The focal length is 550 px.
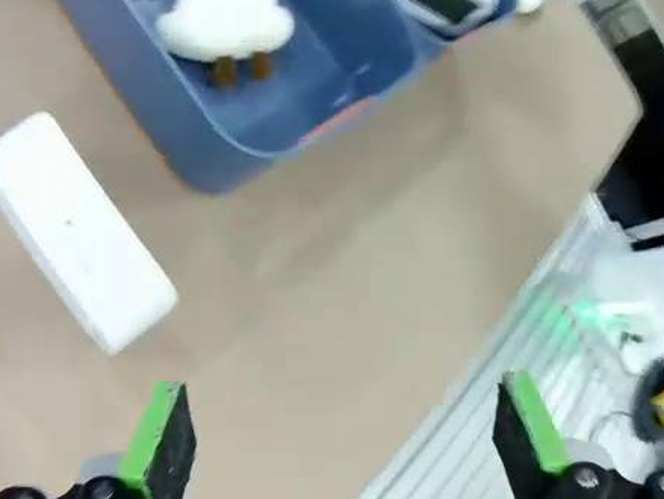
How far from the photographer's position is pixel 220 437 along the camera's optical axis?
35.0 cm

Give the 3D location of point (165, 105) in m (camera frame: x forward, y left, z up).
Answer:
(0.320, 0.103, 0.089)

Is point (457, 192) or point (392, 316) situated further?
point (457, 192)

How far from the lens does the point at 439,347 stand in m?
0.46

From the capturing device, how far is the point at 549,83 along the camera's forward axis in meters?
0.67

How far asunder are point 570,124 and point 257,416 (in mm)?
558

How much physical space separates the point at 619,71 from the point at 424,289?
0.64 meters

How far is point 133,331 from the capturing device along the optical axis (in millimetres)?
278

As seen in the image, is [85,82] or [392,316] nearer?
[85,82]

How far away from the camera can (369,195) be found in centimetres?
46.4

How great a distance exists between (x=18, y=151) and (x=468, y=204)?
0.40 metres

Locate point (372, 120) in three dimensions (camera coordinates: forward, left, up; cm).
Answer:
(48.8, -3.7, 11.7)

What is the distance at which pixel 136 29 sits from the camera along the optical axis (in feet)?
0.95

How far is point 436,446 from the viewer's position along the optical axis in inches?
24.24

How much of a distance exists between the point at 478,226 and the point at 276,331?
242 millimetres

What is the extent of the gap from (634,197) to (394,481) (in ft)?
7.54

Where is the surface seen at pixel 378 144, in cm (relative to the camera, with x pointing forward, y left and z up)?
(48.5, -4.2, 9.4)

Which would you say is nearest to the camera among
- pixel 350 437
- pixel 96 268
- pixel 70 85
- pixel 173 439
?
pixel 173 439

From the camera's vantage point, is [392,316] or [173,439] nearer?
[173,439]

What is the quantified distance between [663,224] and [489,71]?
167.5 centimetres

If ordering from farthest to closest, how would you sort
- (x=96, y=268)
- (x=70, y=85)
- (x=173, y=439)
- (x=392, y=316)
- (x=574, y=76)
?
(x=574, y=76), (x=392, y=316), (x=70, y=85), (x=96, y=268), (x=173, y=439)

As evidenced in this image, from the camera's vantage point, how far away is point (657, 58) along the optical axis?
1562mm

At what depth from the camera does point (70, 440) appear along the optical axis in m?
0.30
